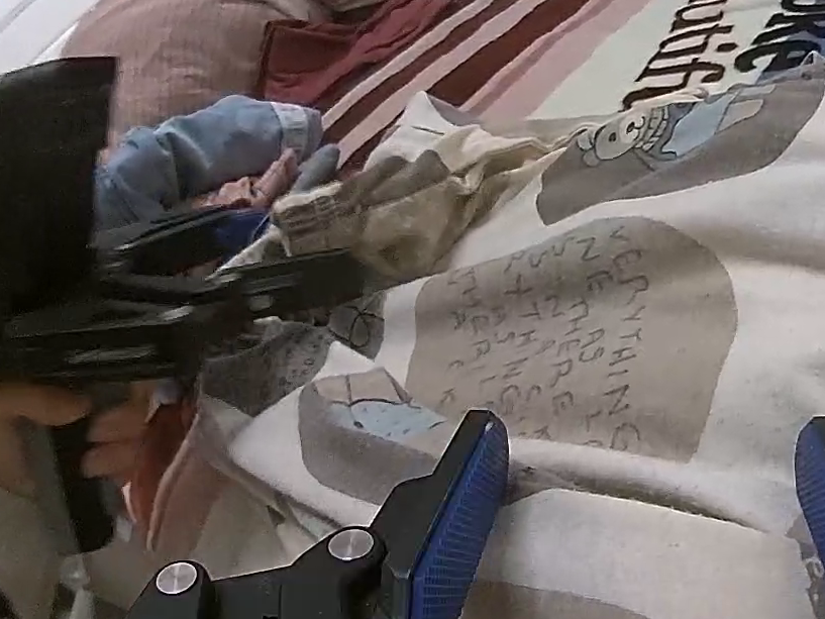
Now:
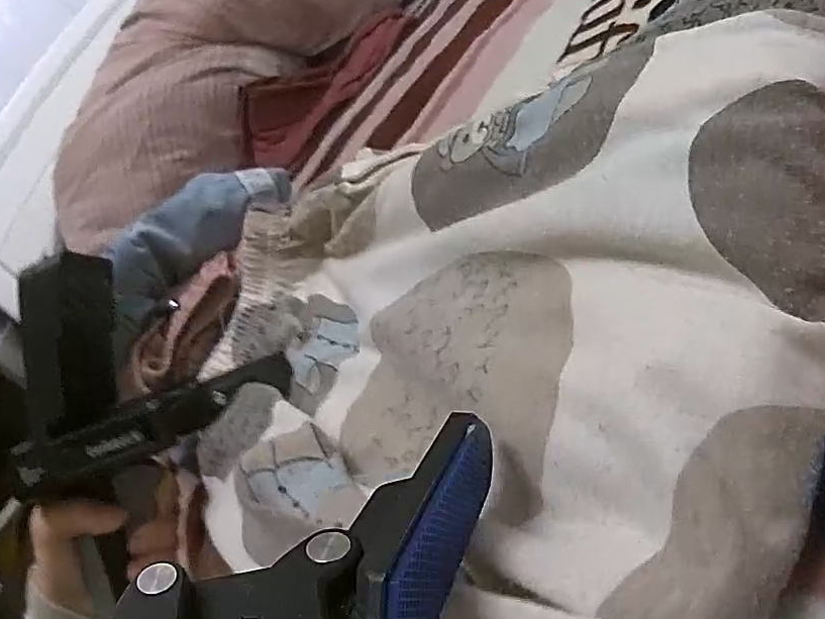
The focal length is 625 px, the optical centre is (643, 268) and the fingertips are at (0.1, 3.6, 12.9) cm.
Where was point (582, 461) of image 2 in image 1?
[750, 421]
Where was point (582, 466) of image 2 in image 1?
[748, 425]
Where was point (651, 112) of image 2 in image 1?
out of view
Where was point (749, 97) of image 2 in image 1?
out of view
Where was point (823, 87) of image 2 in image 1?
out of view
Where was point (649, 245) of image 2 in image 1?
[824, 257]
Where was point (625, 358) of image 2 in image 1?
[795, 343]
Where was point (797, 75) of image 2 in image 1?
out of view
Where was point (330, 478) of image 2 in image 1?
[420, 418]
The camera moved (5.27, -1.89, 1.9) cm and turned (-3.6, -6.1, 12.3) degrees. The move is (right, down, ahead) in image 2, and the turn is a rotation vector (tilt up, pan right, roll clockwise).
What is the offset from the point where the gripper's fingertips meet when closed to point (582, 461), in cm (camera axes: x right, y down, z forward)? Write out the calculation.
Same point in image 1: (750, 421)
Lens distortion: small
Without the rotation = (750, 421) rotated by (3.6, 6.1, -12.3) degrees = (845, 350)
Shift in x = 845 - 582 = 263 px
Pixels from centre = 845 - 643 = 202 px
Depth = (focal length · move right - pixels from centre · move ahead) / shift = (625 · 5.27 - 202 · 1.9) / 263 = (3293.75 - 383.8) / 263 = 2909.95 / 263 = 11.1 cm
Right of the camera = (x - centre x) · depth / focal length = (582 - 643) · 11.1 / 625 = -1.1 cm
Down from the camera = (y - centre y) · depth / focal length = (461 - 268) · 11.1 / 625 = 3.4 cm
Offset = (right, down, depth) - fingertips = (-1.1, 3.4, 11.1) - (0.1, 3.6, 12.9) = (-1.2, -0.2, -1.8) cm
Is that point where the fingertips would close? yes
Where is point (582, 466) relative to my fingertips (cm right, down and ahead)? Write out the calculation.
Same point in image 1: (748, 425)
Lens distortion: small
Without the rotation = (748, 425) rotated by (3.6, 6.1, -12.3) degrees = (843, 354)
Shift in x = 843 - 582 = 261 px
Pixels from centre = 843 - 643 = 200 px
Depth = (focal length · move right - pixels from centre · move ahead) / shift = (625 · 5.27 - 200 · 1.9) / 261 = (3293.75 - 380) / 261 = 2913.75 / 261 = 11.2 cm
Right of the camera = (x - centre x) · depth / focal length = (582 - 643) · 11.2 / 625 = -1.1 cm
Down from the camera = (y - centre y) · depth / focal length = (466 - 268) · 11.2 / 625 = 3.5 cm
Offset = (right, down, depth) - fingertips = (-1.1, 3.5, 11.2) - (0.1, 3.6, 12.9) = (-1.2, -0.1, -1.7) cm
Is that point where the fingertips would close? yes
